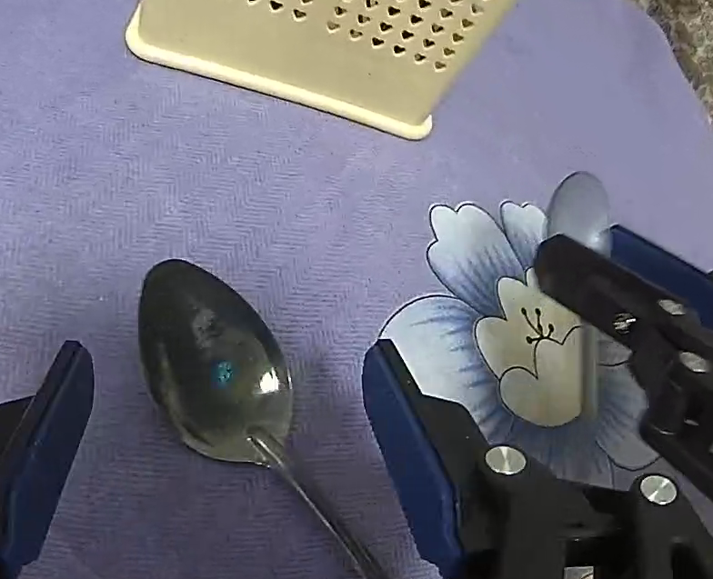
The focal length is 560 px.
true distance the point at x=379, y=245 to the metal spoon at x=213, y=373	0.086m
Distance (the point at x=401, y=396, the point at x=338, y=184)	0.113m
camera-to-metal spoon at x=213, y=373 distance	0.129m
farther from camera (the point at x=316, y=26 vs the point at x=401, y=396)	the point at x=316, y=26
